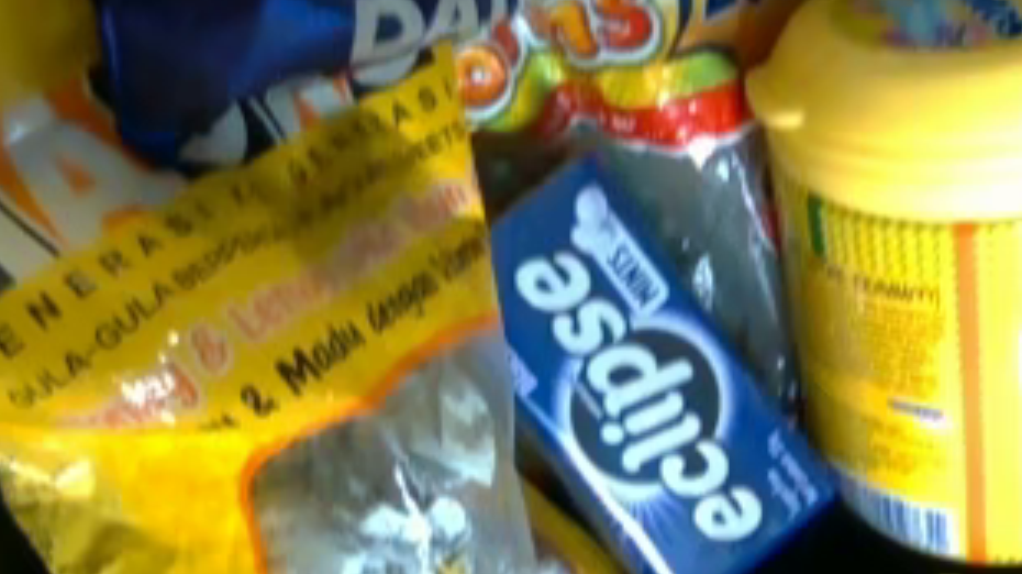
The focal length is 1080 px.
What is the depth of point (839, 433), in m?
0.18
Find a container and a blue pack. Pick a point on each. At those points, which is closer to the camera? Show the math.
Container: at (967, 90), depth: about 14.1 cm
Blue pack: at (697, 479), depth: about 17.9 cm
Comparison: 14.1 < 17.9
Answer: container
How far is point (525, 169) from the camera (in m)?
0.18
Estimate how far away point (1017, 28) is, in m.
0.14
